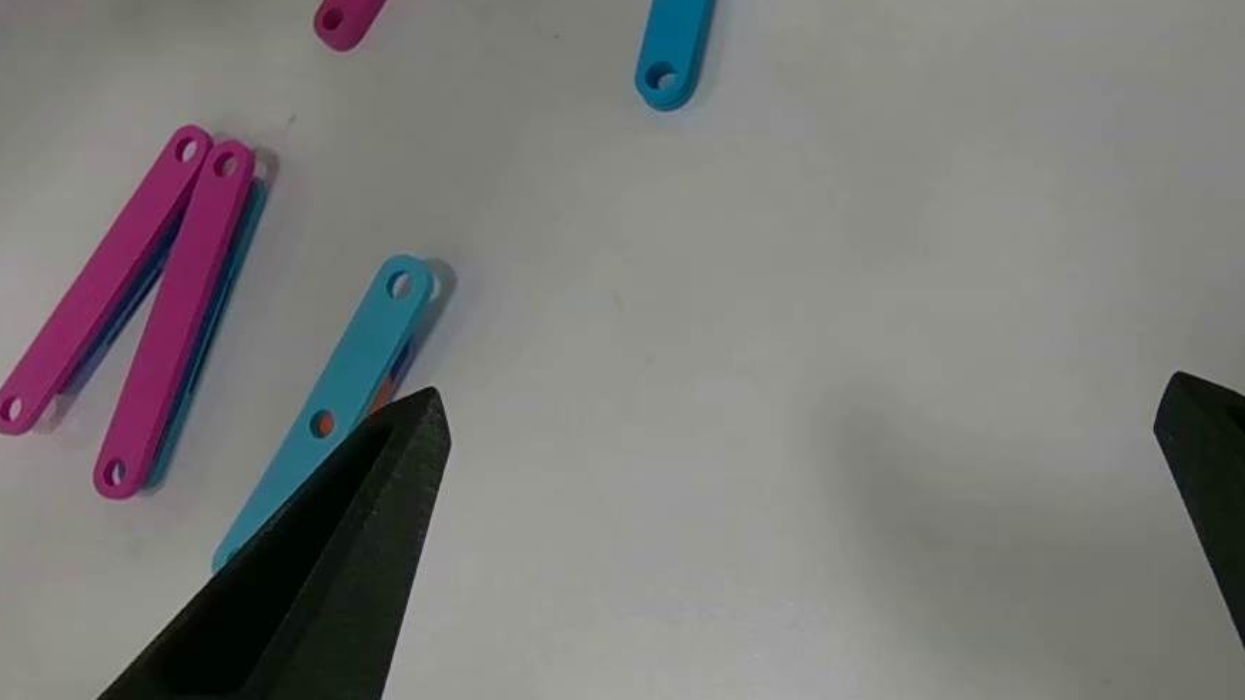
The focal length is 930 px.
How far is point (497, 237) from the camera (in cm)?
29.8
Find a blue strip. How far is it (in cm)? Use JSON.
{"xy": [372, 350], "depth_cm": 28.9}
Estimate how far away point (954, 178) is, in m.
0.261
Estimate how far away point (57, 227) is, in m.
0.354
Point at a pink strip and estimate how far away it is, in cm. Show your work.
Position in the image: (220, 193)
Edges: (114, 498), (237, 142)
Size in the image = √((237 - 114)² + (498 - 142)²) = 377 px
Physical size ≈ 12.8 cm
Depth = focal length × physical size / size in the image = 930 × 12.8 / 377 = 31.6 cm
